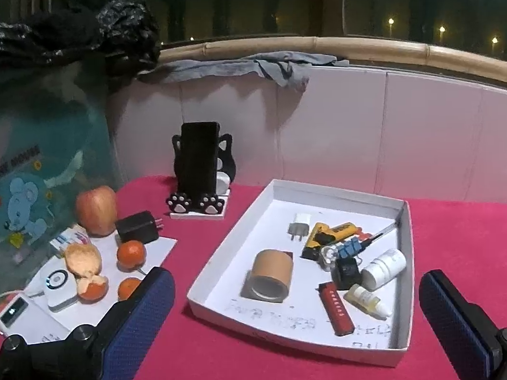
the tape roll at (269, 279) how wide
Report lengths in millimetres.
roughly 49 millimetres
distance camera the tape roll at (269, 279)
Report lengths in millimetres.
roughly 337 millimetres
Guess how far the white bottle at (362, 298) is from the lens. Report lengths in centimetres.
roughly 34.2 centimetres
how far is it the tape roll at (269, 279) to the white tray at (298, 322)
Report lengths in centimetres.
roughly 6.4 centimetres
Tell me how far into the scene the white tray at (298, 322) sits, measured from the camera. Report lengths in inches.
roughly 13.1 inches
